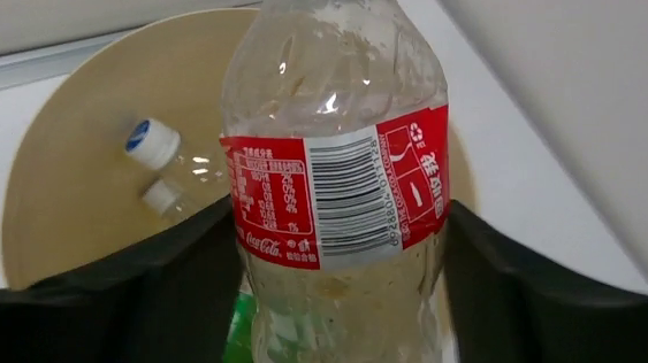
Measured against the bottle seen at x=334, y=102, the white cap seen at x=152, y=145 falls to the left in the image.
toward the white cap seen at x=152, y=145, the camera-relative depth direction for the bottle seen at x=334, y=102: farther
